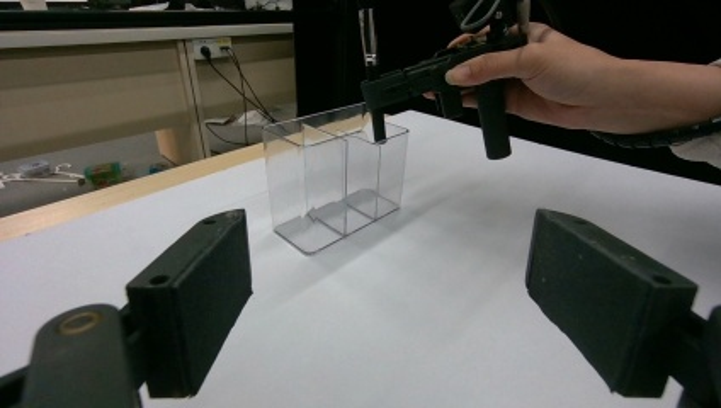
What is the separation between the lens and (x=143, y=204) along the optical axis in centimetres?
39.0

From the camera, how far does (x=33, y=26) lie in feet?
3.790

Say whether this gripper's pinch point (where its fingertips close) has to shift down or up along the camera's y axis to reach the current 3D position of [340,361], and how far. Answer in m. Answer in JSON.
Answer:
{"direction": "down", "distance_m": 0.092}

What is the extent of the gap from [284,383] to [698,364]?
205 mm

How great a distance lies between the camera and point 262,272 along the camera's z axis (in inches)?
11.91

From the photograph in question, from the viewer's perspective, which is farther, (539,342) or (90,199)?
(90,199)

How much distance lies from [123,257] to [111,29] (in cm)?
136.8

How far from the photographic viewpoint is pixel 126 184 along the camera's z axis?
1.546ft

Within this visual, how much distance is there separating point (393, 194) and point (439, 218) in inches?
2.18

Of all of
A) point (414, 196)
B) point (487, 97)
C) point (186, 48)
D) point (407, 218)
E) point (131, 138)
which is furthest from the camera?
point (131, 138)

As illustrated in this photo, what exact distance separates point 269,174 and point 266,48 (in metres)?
1.659

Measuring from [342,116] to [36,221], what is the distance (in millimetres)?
344

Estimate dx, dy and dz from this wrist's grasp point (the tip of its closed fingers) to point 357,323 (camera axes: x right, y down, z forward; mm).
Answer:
(-12, 77, 147)

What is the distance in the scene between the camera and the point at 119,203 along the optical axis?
1.396 feet

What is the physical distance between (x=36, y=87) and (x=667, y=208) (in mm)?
1756

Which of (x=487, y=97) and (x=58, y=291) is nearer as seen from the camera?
(x=58, y=291)

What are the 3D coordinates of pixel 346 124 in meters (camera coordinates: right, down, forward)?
(-0.015, -0.080, 0.372)

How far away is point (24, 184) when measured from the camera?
5.968 ft

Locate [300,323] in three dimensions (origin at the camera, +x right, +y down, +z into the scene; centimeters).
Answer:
(-4.2, 8.4, 25.8)

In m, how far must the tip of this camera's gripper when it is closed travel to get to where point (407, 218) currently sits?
0.273

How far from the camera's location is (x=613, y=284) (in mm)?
71

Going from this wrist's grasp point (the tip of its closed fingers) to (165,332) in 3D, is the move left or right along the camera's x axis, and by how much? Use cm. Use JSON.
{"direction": "left", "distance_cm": 4.4}

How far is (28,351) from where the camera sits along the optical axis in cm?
23.1

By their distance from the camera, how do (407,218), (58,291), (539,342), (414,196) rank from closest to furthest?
(539,342) → (58,291) → (407,218) → (414,196)

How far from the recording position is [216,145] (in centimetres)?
216.0

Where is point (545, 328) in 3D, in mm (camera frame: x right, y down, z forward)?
(131, 89, 261)

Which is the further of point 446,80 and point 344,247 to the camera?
point 344,247
